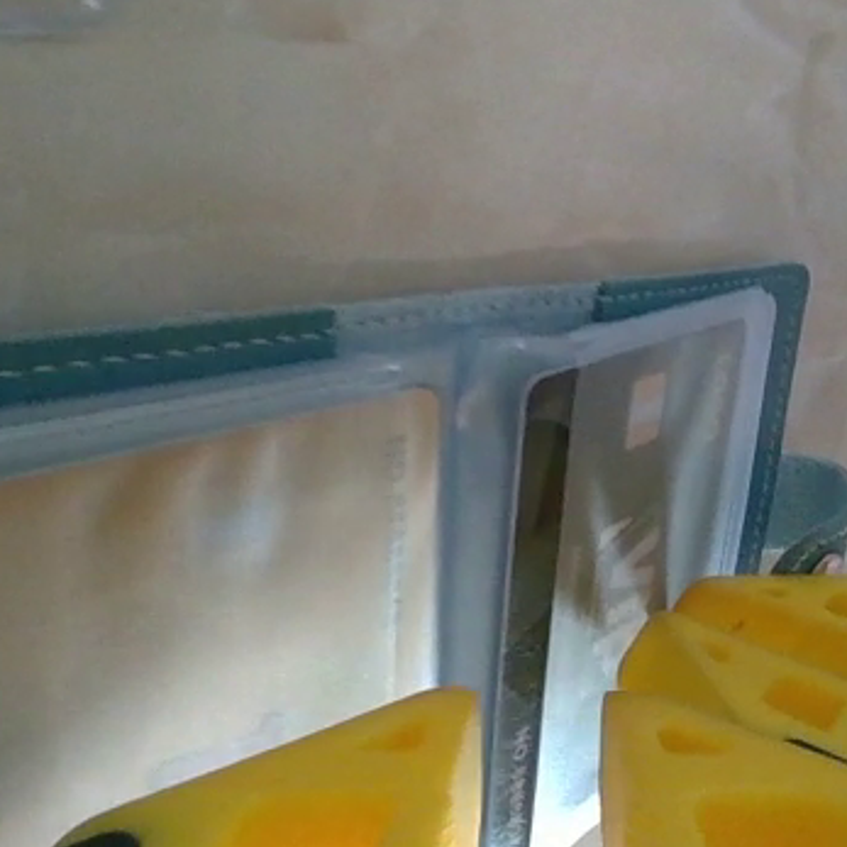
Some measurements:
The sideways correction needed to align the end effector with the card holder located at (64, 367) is 4 cm to the left.
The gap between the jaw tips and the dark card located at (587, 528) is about 5 cm.
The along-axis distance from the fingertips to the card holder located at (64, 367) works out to 1 cm.
